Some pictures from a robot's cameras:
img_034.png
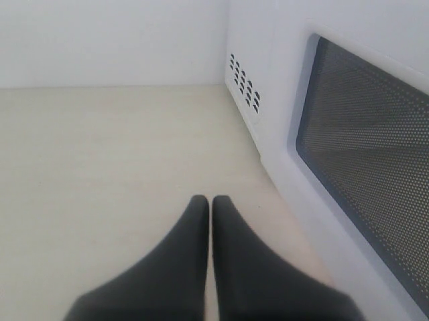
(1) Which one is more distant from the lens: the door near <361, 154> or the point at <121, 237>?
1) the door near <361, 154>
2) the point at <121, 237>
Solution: 2
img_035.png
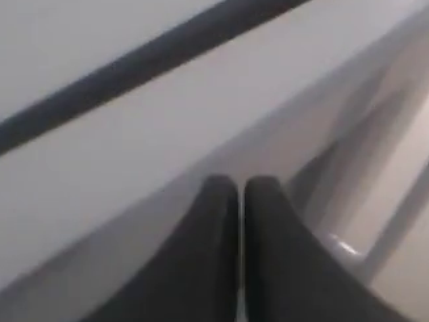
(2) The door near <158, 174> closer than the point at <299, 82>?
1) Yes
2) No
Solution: 1
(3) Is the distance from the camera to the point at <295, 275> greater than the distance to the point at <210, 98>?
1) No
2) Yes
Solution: 1
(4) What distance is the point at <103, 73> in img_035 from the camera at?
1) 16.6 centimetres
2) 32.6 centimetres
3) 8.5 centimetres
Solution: 1
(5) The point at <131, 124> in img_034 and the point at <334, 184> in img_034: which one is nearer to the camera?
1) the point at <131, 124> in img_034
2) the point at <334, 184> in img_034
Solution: 2
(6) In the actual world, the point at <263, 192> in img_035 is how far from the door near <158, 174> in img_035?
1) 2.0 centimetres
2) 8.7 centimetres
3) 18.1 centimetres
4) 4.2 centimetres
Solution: 4
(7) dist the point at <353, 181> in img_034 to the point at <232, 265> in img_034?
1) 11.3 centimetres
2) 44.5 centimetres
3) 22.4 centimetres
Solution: 3
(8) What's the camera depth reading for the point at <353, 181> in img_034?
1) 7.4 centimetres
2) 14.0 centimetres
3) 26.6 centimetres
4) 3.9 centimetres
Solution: 3
